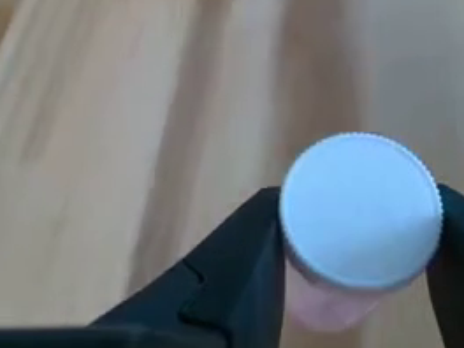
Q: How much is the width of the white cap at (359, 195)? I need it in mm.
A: 26 millimeters.
